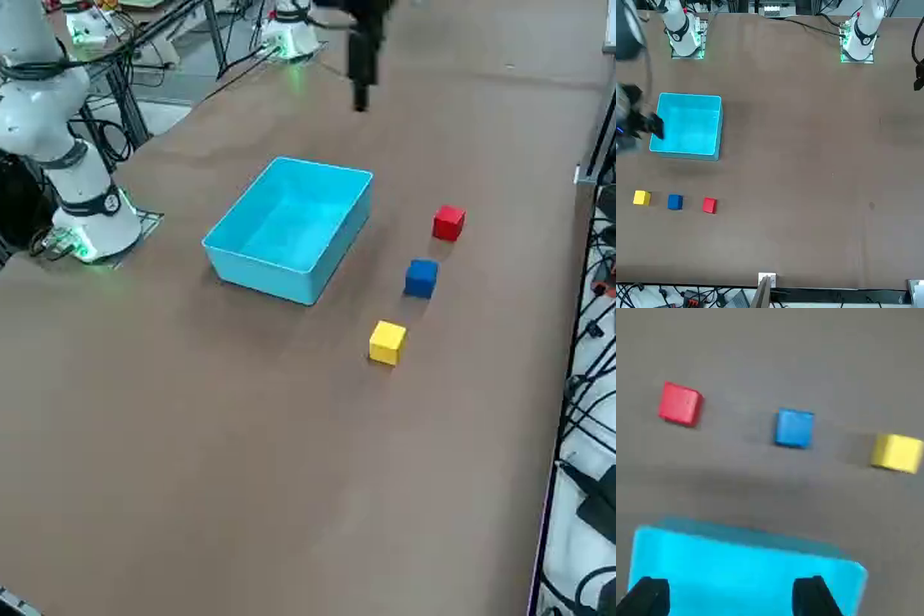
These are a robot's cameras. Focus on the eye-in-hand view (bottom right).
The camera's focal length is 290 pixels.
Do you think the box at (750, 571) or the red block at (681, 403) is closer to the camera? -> red block
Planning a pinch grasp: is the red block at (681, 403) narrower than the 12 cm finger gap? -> yep
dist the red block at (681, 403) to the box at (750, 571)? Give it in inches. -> 11.6
